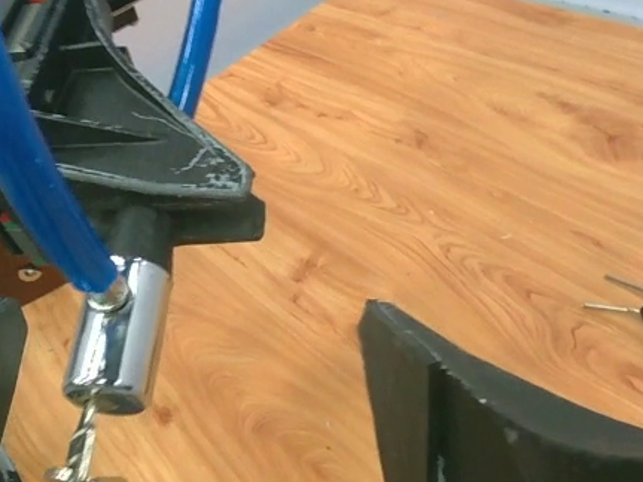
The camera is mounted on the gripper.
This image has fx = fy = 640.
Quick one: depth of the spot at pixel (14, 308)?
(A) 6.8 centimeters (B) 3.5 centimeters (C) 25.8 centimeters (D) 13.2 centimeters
D

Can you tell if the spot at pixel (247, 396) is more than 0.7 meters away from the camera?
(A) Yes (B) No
B

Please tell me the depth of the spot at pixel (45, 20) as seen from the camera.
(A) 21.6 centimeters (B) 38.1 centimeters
A

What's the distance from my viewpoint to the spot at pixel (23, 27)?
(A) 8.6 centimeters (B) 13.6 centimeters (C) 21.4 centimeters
C

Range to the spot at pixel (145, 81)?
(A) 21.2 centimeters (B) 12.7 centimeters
A

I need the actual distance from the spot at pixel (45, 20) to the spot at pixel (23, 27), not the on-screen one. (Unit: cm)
0.8 centimeters

